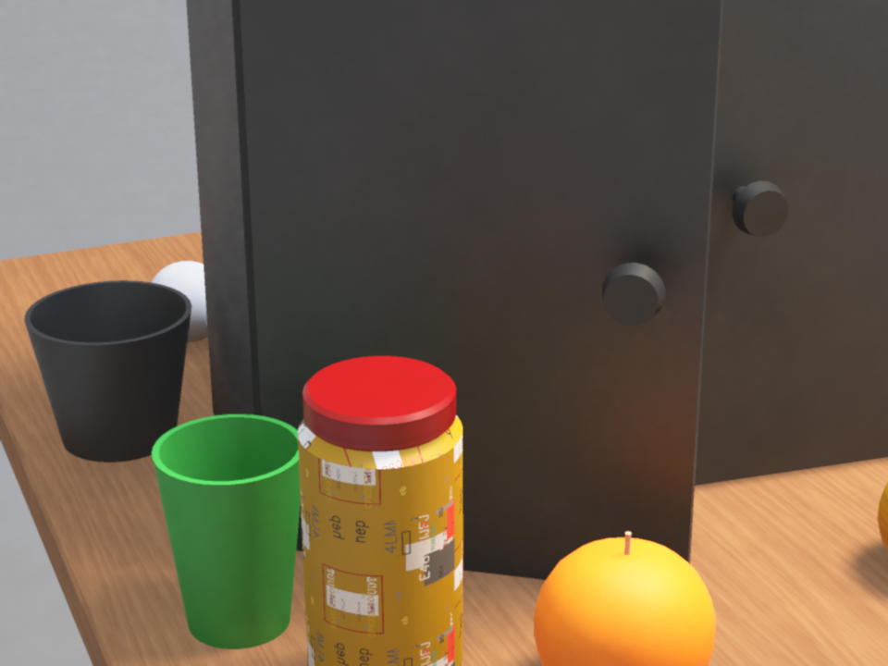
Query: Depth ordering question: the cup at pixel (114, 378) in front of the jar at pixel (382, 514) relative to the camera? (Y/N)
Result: N
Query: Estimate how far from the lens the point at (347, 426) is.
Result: 27.0 in
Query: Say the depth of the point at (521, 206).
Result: 30.7 in
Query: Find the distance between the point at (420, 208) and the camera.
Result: 31.2 in
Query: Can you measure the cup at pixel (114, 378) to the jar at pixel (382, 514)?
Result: 11.6 in
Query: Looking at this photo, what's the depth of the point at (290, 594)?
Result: 32.1 in
